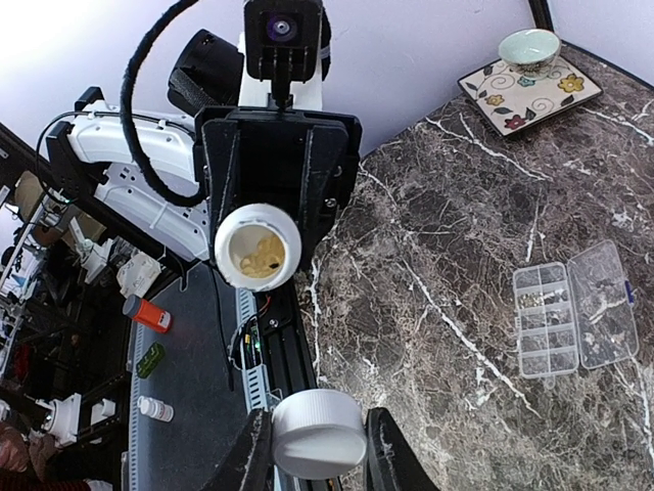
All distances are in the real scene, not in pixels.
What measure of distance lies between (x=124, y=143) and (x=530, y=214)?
1.622 feet

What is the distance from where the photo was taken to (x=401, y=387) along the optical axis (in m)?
0.391

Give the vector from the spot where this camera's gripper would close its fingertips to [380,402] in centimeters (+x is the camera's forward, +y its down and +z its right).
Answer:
(30.1, 13.8, 7.7)

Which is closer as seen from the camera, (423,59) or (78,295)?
(423,59)

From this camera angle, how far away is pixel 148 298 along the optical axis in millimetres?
875

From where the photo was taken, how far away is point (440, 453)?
32.0cm

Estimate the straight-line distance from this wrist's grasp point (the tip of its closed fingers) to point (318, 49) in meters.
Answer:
0.157

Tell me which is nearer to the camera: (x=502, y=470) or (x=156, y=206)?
(x=502, y=470)

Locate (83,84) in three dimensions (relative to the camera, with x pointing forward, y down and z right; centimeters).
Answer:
(48.8, -29.1, -42.2)

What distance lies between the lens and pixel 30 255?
2.729 metres

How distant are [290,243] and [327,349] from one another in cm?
38.8

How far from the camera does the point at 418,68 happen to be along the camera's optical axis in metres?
0.597

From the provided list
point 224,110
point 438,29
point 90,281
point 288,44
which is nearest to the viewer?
point 288,44

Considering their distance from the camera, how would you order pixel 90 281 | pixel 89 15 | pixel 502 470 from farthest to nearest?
pixel 90 281
pixel 89 15
pixel 502 470

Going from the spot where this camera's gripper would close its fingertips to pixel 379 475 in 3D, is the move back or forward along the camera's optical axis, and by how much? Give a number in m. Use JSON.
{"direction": "back", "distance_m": 0.027}

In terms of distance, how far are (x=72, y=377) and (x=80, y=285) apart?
980 mm

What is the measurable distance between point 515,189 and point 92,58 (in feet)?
2.346

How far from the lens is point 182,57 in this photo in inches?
8.90

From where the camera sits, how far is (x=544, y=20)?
527 millimetres

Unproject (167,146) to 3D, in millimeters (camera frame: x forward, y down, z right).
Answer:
(311, -97, -147)

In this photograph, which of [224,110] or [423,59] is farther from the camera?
[423,59]

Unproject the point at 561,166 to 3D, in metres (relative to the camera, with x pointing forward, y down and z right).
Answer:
(0.404, -0.113, 0.345)

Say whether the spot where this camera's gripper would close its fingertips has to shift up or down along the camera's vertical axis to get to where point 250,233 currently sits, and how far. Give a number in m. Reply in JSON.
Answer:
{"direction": "up", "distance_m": 0.056}

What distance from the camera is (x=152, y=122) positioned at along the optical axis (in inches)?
12.55

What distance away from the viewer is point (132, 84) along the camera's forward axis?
0.482ft

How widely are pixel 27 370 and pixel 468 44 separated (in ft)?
9.822

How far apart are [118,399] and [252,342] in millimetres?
465
